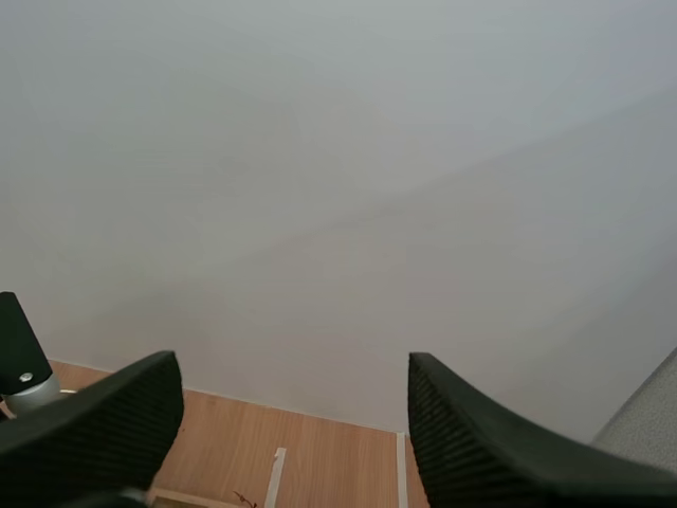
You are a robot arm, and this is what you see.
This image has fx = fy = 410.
The front-to-back separation from the spot at pixel (222, 23) back to the spot at pixel (298, 168) is 62 millimetres.
The spot at pixel (221, 312) is at a depth of 495 millimetres.
From the viewpoint of this photo, the spot at pixel (150, 183) is 408 millimetres away.
The z-distance from the camera to the spot at pixel (48, 342) is 555 millimetres.
The distance separating the spot at pixel (222, 23) and the spot at pixel (221, 312) is roughly 309 millimetres.
